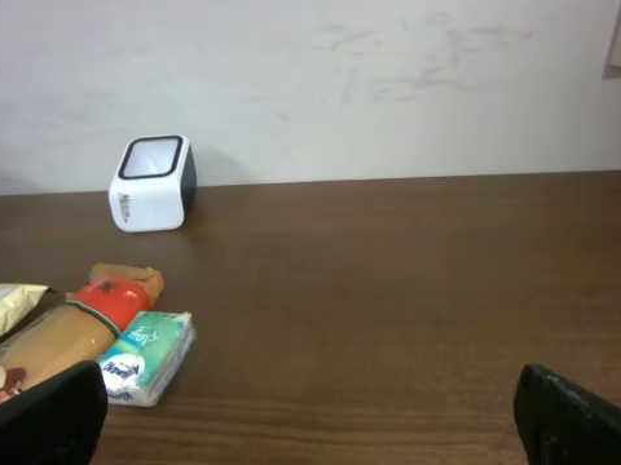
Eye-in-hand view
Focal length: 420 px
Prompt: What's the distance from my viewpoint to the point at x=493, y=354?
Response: About 0.320 metres

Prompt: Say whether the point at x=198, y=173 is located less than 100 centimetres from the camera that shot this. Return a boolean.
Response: True

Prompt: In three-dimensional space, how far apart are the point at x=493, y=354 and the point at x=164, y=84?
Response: About 0.523 metres

